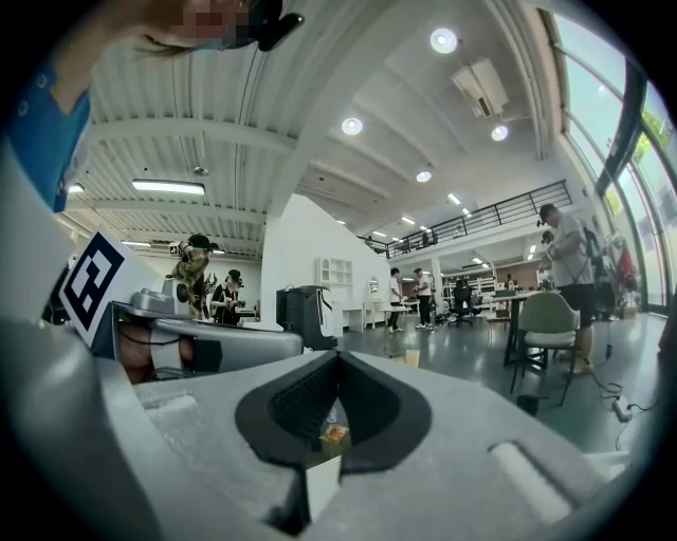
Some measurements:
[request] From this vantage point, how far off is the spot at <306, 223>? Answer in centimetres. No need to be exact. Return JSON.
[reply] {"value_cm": 393}
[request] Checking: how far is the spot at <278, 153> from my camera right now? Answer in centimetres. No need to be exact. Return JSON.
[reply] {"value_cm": 164}
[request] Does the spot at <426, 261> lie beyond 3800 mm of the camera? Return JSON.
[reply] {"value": true}
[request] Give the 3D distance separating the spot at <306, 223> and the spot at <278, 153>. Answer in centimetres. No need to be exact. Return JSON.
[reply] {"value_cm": 231}
